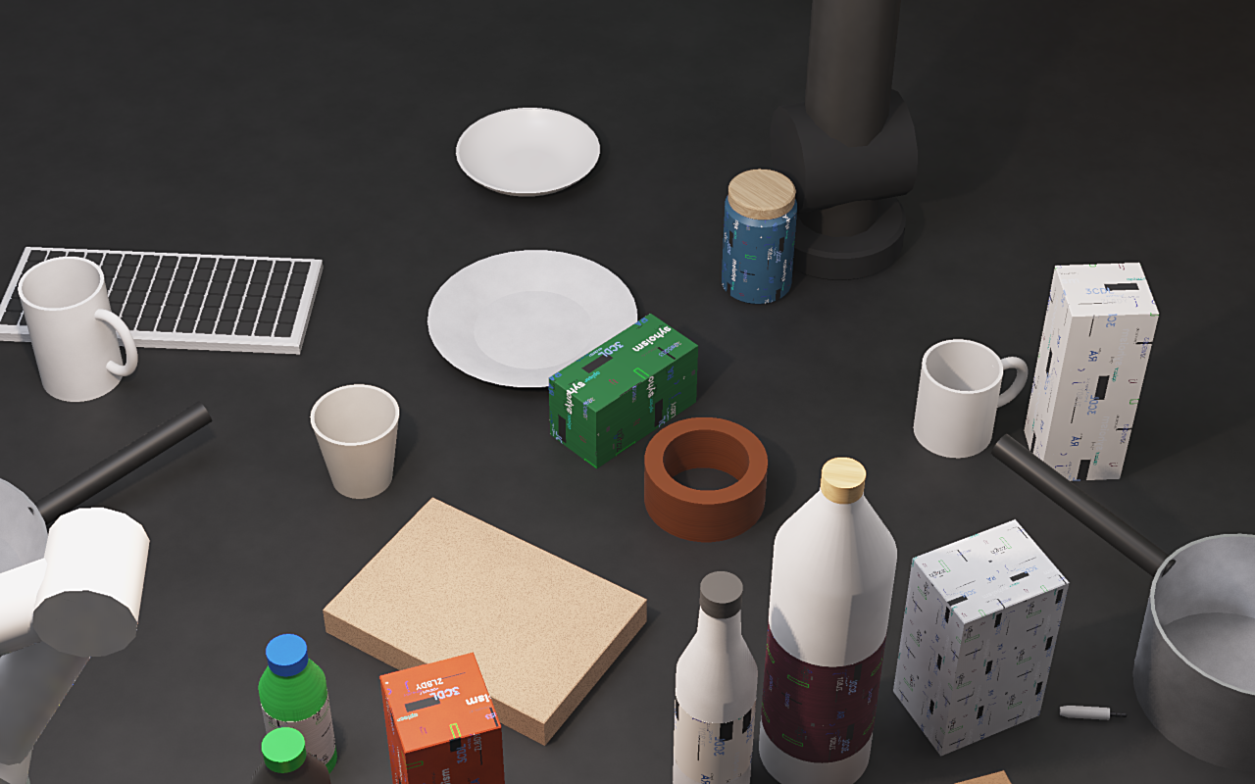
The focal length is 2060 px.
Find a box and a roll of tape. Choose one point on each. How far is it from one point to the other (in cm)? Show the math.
Box: pixel (623, 390), depth ≈ 183.3 cm
Roll of tape: pixel (701, 506), depth ≈ 176.7 cm
Gap across the image ≈ 12.0 cm
Depth gap = 183.3 − 176.7 = 6.6 cm
Distance = √(gap across the image² + depth gap²) = √(12.0² + 6.6²) = 13.7 cm
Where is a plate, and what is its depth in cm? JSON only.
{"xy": [527, 315], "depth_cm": 201.2}
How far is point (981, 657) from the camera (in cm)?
156.1
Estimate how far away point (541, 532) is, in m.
1.805
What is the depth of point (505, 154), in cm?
220.4
